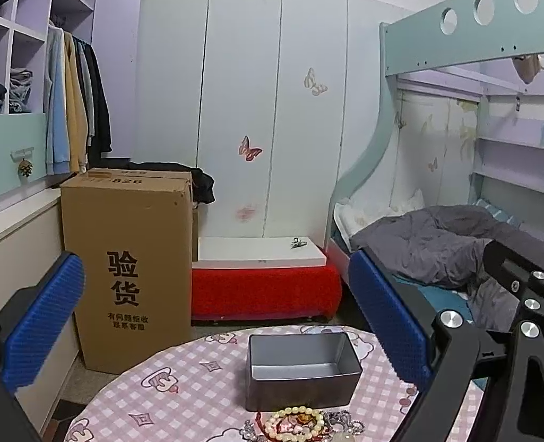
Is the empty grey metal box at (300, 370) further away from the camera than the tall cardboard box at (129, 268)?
nope
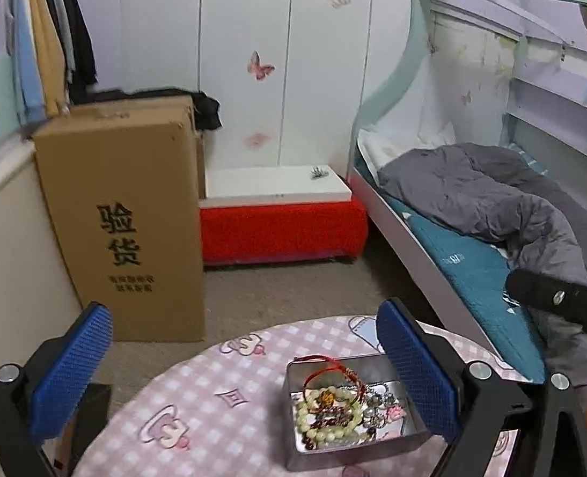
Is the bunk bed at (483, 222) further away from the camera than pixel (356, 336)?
yep
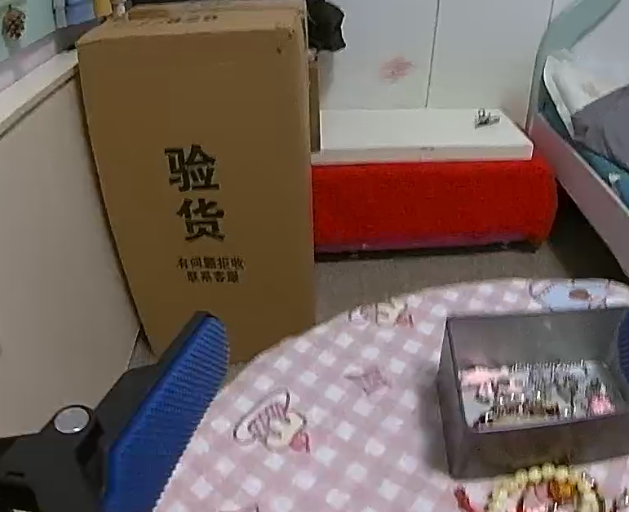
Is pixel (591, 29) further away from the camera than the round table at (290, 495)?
yep
